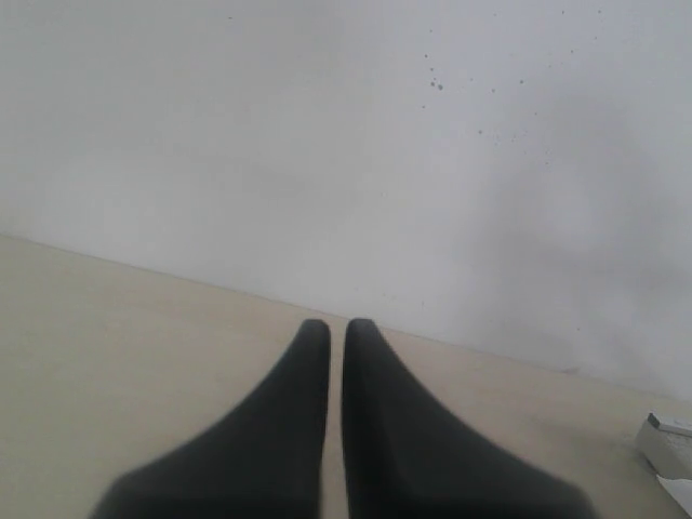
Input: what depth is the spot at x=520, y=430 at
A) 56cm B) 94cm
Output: A)
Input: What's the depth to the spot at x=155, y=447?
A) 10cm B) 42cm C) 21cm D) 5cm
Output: B)
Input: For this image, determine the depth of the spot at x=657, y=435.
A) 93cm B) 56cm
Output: B)
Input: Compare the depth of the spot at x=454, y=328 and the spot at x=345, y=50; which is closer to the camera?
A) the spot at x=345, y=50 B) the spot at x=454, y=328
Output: A)
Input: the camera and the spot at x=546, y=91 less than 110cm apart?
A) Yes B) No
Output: A)
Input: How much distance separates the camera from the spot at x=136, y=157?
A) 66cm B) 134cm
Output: A)
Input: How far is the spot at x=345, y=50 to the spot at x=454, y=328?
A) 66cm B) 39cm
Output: B)
